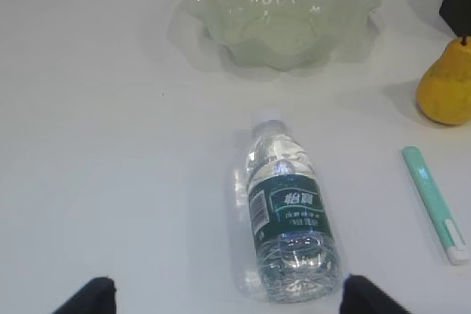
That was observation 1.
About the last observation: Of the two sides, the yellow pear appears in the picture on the right.
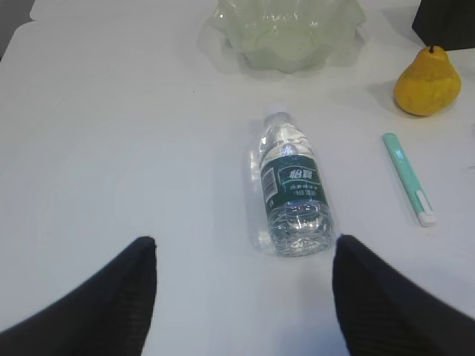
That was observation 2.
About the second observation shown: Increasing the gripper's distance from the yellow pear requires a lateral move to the left.
